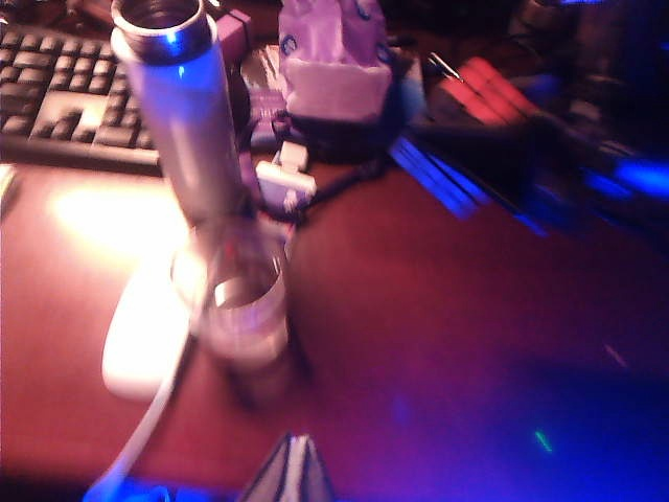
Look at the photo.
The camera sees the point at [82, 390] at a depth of 36.5 cm.
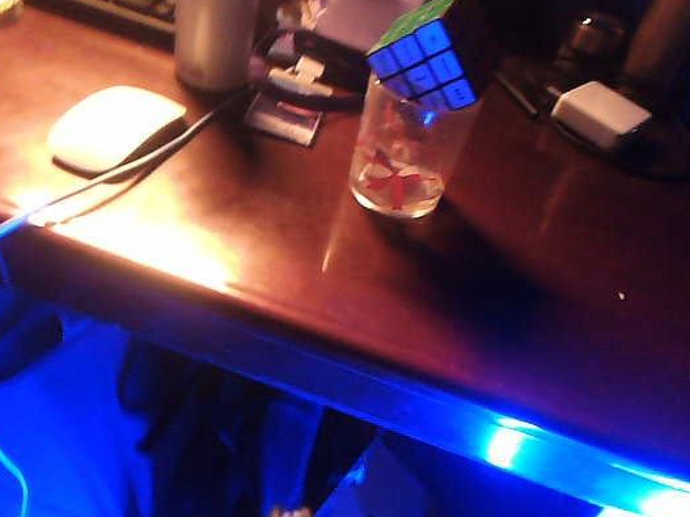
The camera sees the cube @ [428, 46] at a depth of 37.2 cm.
